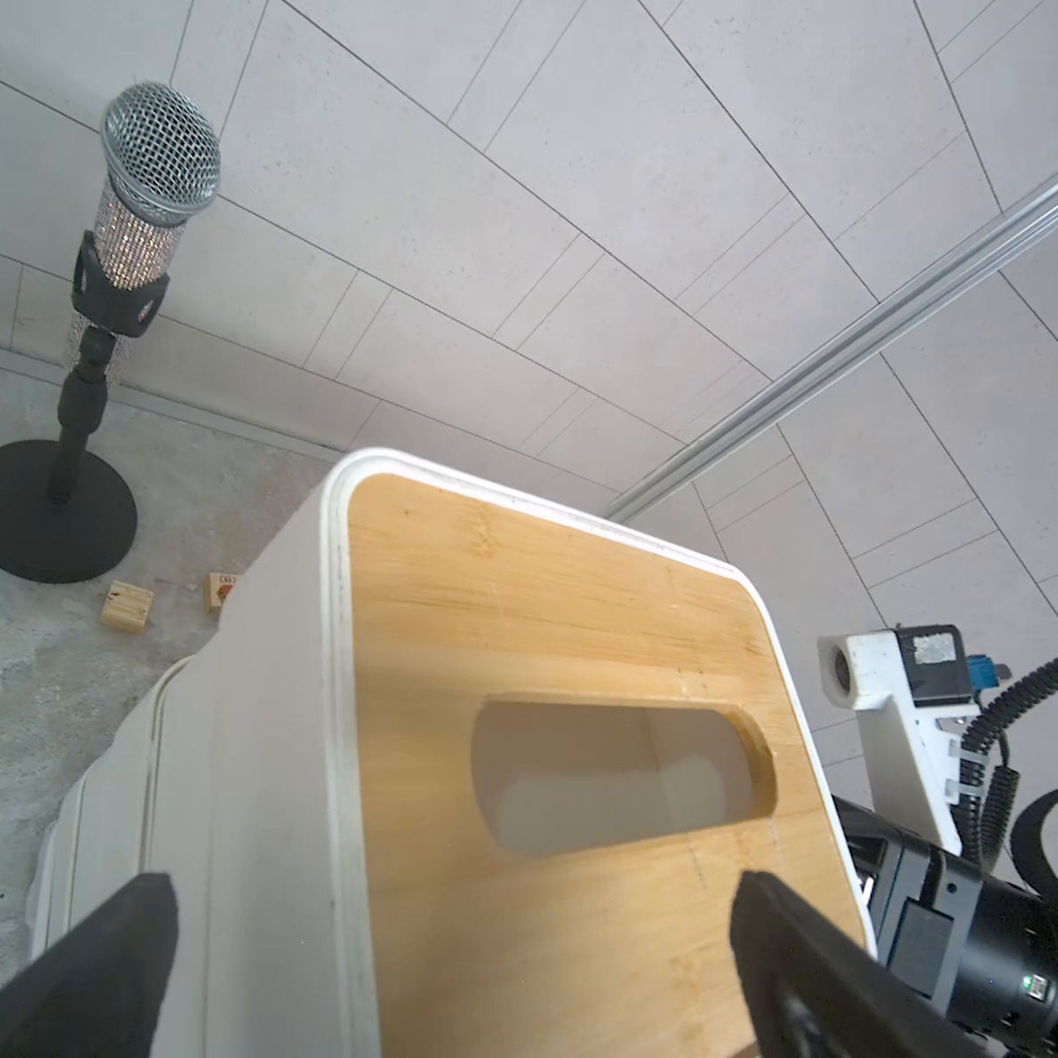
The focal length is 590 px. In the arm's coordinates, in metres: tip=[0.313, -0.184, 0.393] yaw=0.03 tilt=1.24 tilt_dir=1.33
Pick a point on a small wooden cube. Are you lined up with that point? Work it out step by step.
Small wooden cube: pixel (127, 600)
Where the gripper would land if it went straight down: (436, 897)
Gap right in the image ≈ -0.037 m
Gap up in the image ≈ 0.234 m
Image right, in the arm's axes = (cos(yaw), sin(yaw)) = (cos(0.03), sin(0.03)) = (1.000, 0.030)
Image up, in the arm's axes = (-sin(yaw), cos(yaw)) = (-0.030, 1.000)
Move = gap right * image right + gap up * image up = -0.037 * (1.000, 0.030) + 0.234 * (-0.030, 1.000) = (-0.044, 0.233) m
New position = tip + move = (0.313, -0.184) + (-0.044, 0.233) = (0.269, 0.049) m
Length of the move = sqrt((-0.044)^2 + 0.233^2) = 0.237 m
Lined up (within 0.02 m)? 0.237 >= 0.02, so no
